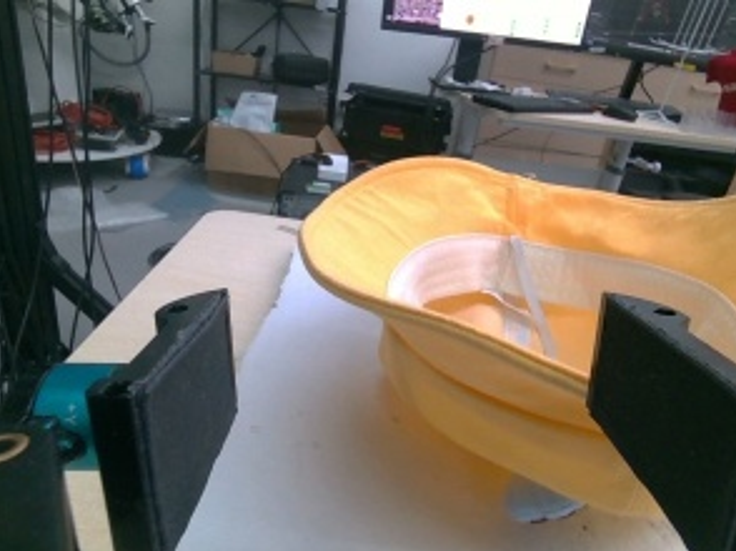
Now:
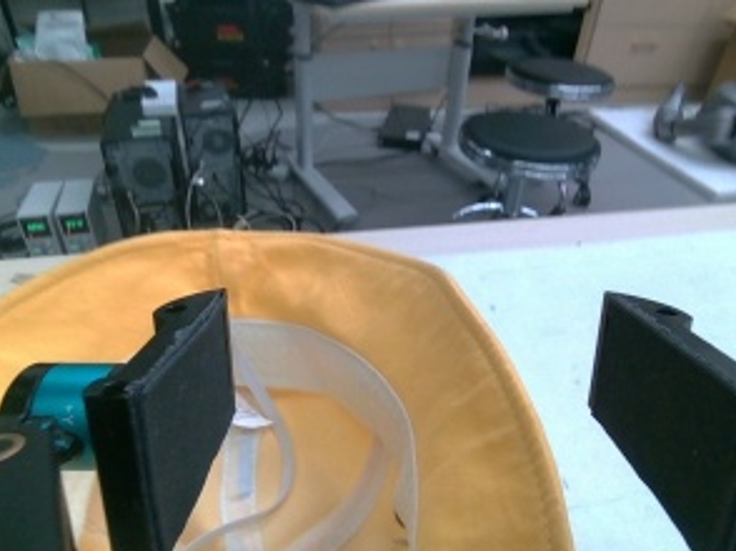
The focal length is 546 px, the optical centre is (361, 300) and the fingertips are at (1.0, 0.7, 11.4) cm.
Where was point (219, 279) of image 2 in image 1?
[513, 208]
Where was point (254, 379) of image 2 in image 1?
[531, 291]
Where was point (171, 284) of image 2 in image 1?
[482, 201]
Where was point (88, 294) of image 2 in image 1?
[408, 194]
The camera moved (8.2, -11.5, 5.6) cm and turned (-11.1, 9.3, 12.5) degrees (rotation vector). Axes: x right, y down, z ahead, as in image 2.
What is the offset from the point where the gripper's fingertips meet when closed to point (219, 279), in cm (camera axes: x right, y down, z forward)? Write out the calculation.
Match in image 1: (513, 208)
Lens distortion: small
With the camera's turn undone = (513, 208) rotated by (11.1, -9.3, -12.5) degrees = (392, 76)
Disparity in y = 76 − 279 = -203 px
Pixels from centre = 76 − 300 = -224 px
Depth = (focal length × move down − pixels from centre × move ahead) ÷ disparity = (546 × (-11.5) − (-224) × 5.6) ÷ (-203) = (-6279 − (-1254.4)) ÷ (-203) = -5024.6 ÷ (-203) = 24.8 cm
Right of the camera = (x − centre x) × depth ÷ focal length = (219 − 361) × 24.8 ÷ 546 = -6.4 cm
Down from the camera = (y − centre y) × depth ÷ focal length = (279 − 300) × 24.8 ÷ 546 = -1.0 cm
Offset = (right, down, depth) − fingertips = (-6.4, -1.0, 24.8) − (1.0, 0.7, 11.4) = (-7.4, -1.7, 13.4) cm
Is that point where the fingertips would close? no
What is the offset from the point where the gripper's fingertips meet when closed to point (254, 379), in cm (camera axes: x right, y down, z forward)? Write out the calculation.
Match in image 1: (531, 291)
Lens distortion: small
With the camera's turn undone = (531, 291) rotated by (11.1, -9.3, -12.5) degrees = (424, 159)
Disparity in y = 159 − 379 = -220 px
Pixels from centre = 159 − 300 = -141 px
Depth = (focal length × move down − pixels from centre × move ahead) ÷ disparity = (546 × (-11.5) − (-141) × 5.6) ÷ (-220) = (-6279 − (-789.6)) ÷ (-220) = -5489.4 ÷ (-220) = 25.0 cm
Right of the camera = (x − centre x) × depth ÷ focal length = (254 − 361) × 25.0 ÷ 546 = -4.9 cm
Down from the camera = (y − centre y) × depth ÷ focal length = (379 − 300) × 25.0 ÷ 546 = 3.6 cm
Offset = (right, down, depth) − fingertips = (-4.9, 3.6, 25.0) − (1.0, 0.7, 11.4) = (-5.9, 2.9, 13.6) cm
Is that point where the fingertips would close? no
